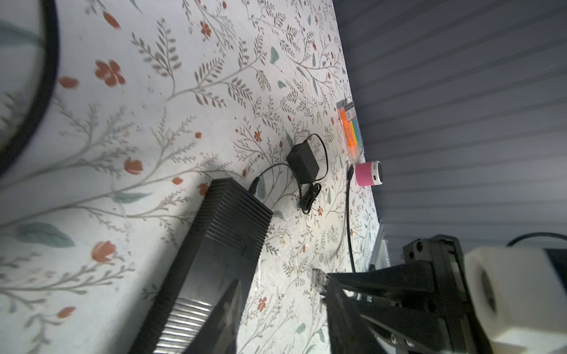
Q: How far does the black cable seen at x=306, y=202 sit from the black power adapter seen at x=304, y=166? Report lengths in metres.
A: Around 0.058 m.
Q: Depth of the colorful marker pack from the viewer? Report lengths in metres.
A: Around 0.497 m.
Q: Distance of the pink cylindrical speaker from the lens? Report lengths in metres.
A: Around 0.528 m.
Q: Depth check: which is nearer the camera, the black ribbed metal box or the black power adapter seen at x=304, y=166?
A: The black ribbed metal box.
